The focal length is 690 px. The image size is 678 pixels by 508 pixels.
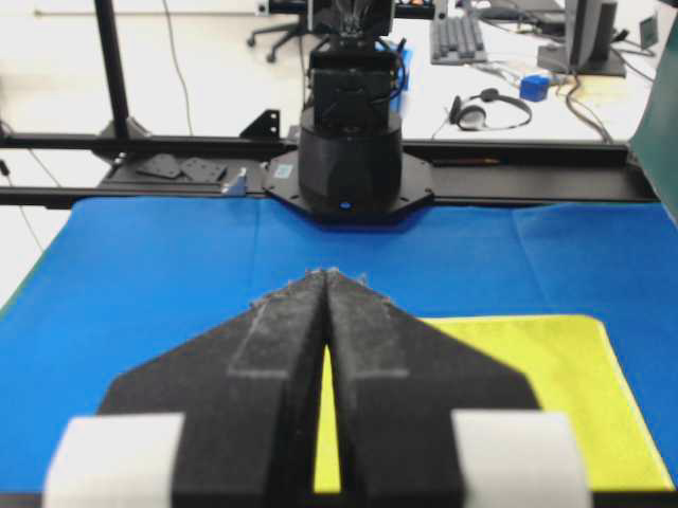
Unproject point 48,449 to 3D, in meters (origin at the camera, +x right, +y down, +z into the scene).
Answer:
(-0.032, 0.021, 0.076)

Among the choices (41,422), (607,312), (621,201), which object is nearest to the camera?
(41,422)

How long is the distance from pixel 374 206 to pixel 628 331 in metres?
0.28

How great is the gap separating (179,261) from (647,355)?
43.3 centimetres

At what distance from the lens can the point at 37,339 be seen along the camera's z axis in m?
0.58

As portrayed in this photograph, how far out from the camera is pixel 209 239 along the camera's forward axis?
72.0 centimetres

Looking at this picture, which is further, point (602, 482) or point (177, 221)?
point (177, 221)

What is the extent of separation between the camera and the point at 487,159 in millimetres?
875

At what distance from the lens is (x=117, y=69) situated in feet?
2.81

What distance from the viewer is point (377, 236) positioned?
0.72 m

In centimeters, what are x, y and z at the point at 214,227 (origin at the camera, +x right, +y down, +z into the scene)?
(-13.0, -4.0, 74.4)

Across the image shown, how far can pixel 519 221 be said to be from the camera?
741 mm

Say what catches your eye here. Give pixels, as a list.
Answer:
- towel [551, 392]

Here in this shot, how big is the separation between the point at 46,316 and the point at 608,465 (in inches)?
23.63

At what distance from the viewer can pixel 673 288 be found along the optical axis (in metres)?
0.63

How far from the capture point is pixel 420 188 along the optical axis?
0.76m

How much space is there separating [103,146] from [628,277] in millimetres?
651

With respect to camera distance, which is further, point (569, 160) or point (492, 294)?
point (569, 160)
